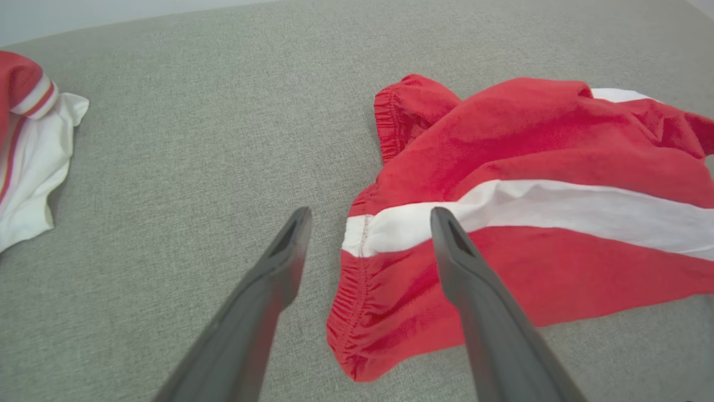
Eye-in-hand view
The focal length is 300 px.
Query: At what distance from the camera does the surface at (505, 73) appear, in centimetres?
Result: 24.3 cm
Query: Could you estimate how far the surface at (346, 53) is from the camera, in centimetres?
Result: 25.0 cm
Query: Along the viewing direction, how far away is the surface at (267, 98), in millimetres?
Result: 225 mm
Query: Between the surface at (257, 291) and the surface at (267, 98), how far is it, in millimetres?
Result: 187 mm
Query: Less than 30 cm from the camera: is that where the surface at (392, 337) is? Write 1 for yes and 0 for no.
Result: 1
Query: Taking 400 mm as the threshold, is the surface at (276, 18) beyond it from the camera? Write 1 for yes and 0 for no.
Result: 0
